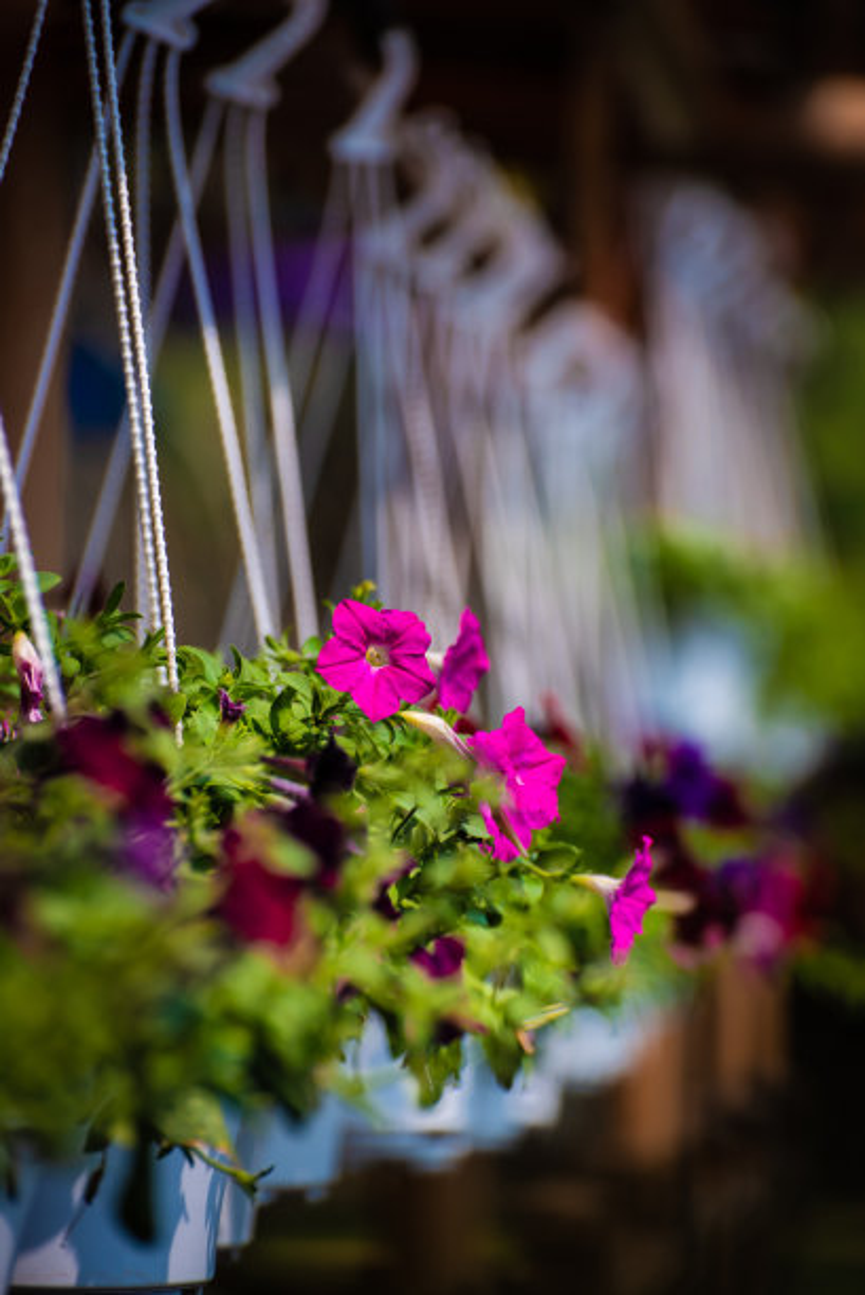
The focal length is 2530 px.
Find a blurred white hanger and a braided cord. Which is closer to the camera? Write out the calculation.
Blurred white hanger: pixel (379, 104), depth ≈ 183.3 cm
Braided cord: pixel (144, 257), depth ≈ 152.8 cm
Comparison: 152.8 < 183.3
Closer to the camera: braided cord
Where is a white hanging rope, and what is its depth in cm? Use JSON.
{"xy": [216, 354], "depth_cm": 149.6}
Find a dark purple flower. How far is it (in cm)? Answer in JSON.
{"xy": [125, 792], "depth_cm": 98.3}
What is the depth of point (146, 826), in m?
0.996
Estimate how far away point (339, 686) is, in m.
1.193
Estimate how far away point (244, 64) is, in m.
1.651
